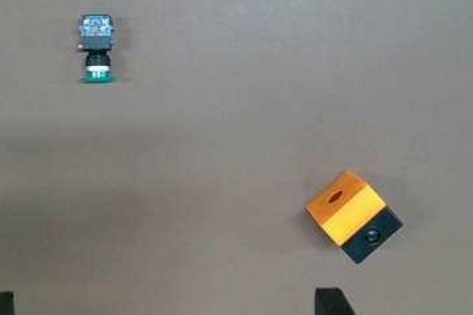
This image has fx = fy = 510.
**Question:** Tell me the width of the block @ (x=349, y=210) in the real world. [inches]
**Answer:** 3.6 inches

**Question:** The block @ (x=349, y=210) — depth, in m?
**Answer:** 0.575 meters

